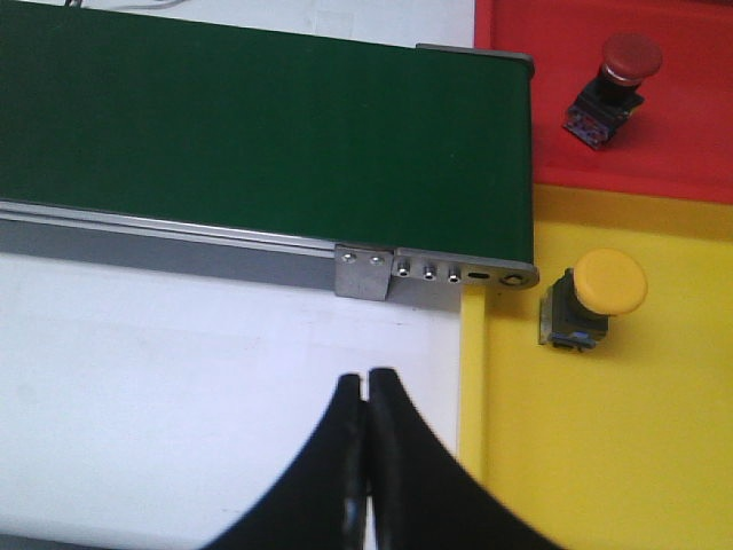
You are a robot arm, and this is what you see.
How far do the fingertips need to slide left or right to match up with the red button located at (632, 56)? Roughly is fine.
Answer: Right 17 centimetres
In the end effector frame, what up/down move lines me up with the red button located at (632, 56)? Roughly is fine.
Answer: Up 7 centimetres
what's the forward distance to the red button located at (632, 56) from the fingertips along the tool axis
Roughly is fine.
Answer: About 29 centimetres
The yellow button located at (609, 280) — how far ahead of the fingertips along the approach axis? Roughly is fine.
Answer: About 18 centimetres
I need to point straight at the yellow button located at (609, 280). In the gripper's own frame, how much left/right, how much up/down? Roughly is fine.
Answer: Right 13 centimetres, down 4 centimetres
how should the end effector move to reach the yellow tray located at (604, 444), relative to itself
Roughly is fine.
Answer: Right 14 centimetres, down 15 centimetres, forward 18 centimetres
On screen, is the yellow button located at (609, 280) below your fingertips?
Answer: No
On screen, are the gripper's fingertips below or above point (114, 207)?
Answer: Below
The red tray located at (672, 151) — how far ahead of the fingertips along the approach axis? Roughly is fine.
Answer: About 34 centimetres
